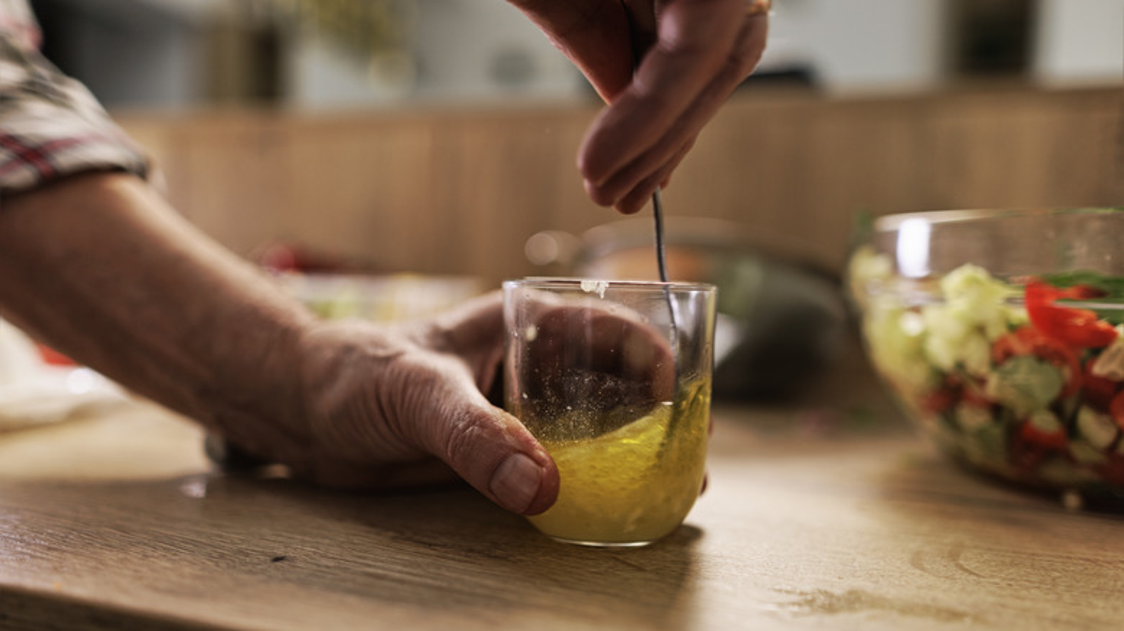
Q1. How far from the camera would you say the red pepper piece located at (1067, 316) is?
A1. 0.414 meters.

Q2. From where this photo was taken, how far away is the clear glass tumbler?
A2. 0.354 meters.

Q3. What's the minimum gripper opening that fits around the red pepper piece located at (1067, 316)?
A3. 0.024 meters.

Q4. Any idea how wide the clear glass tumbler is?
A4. 0.068 meters.

